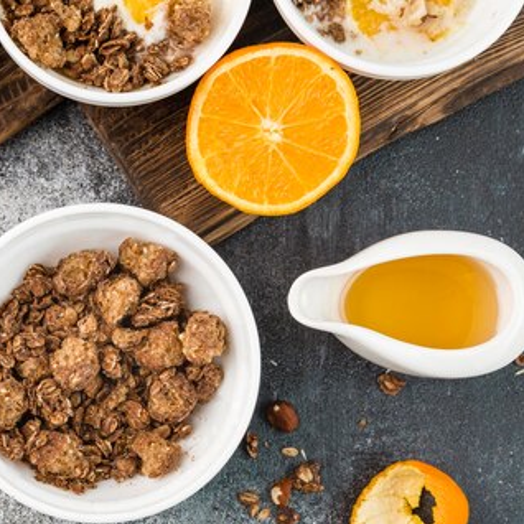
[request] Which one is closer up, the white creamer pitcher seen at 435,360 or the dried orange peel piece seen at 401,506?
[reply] The white creamer pitcher, by the look of it.
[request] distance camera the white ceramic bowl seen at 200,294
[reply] Roughly 0.626 m from the viewpoint.
